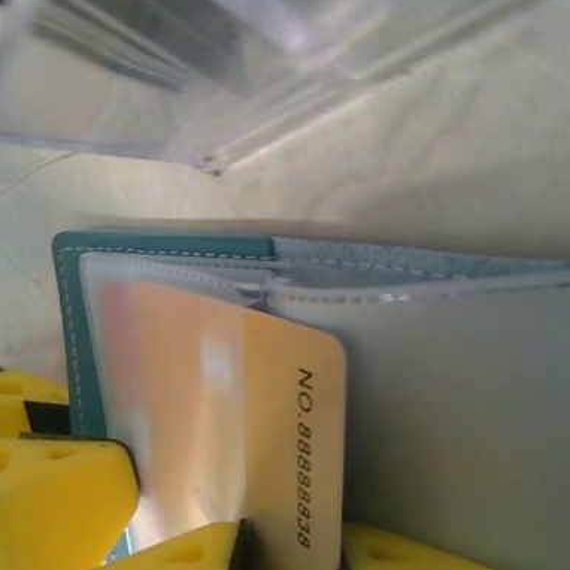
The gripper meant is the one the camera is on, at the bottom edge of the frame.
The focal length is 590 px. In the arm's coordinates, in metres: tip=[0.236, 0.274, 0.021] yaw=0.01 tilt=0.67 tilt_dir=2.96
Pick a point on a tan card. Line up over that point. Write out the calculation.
Tan card: at (242, 385)
Going straight down, the gripper lands at: (285, 553)
Gap right in the image ≈ -0.008 m
Gap up in the image ≈ 0.027 m
Image right, in the arm's axes = (cos(yaw), sin(yaw)) = (cos(0.01), sin(0.01)) = (1.000, 0.010)
Image up, in the arm's axes = (-sin(yaw), cos(yaw)) = (-0.010, 1.000)
Move = gap right × image right + gap up × image up = -0.008 × (1.000, 0.010) + 0.027 × (-0.010, 1.000) = (-0.008, 0.027) m
New position = tip + move = (0.236, 0.274) + (-0.008, 0.027) = (0.228, 0.301) m
Length of the move = √((-0.008)² + 0.027²) = 0.028 m
Already lined up (within 0.02 m)? 0.028 ≥ 0.02, so no
